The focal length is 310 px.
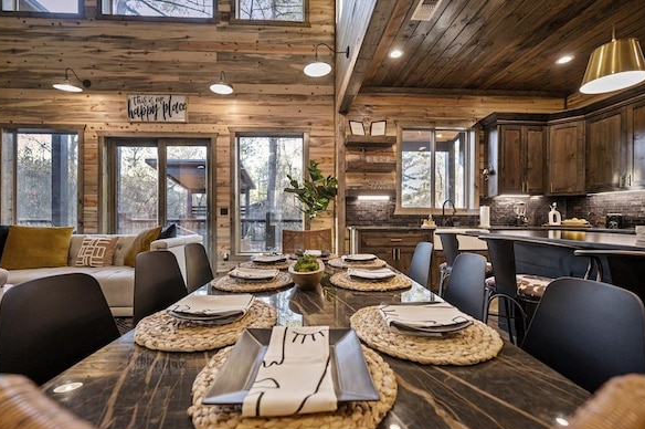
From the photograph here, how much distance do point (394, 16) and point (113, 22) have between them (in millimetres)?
4256

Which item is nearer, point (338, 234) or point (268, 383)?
point (268, 383)

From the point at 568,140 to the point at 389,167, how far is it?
240cm

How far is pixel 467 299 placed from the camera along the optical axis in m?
1.32

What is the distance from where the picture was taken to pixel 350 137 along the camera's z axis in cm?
430

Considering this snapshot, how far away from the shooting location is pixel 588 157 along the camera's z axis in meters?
4.11

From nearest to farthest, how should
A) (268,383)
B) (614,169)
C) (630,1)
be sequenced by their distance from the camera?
(268,383), (630,1), (614,169)

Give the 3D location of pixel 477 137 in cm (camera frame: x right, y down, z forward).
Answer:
(233, -115, 463)

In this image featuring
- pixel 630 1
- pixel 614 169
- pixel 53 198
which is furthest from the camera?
pixel 53 198

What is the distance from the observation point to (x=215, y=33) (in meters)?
4.40

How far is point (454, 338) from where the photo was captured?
30.9 inches

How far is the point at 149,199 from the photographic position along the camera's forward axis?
15.2 feet

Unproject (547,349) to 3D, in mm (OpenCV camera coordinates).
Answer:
(640, 386, 875)

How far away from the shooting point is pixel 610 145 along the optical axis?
151 inches

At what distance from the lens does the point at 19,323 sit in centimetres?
80

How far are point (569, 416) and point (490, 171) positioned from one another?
177 inches

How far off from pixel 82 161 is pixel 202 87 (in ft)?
6.65

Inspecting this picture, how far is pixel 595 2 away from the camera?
9.24 ft

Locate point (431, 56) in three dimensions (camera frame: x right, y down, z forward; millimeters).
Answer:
(1302, -1885, 3706)

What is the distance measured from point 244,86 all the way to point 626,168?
503cm

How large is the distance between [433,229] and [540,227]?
5.70 feet

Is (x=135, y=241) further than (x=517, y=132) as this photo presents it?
No

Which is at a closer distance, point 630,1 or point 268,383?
point 268,383
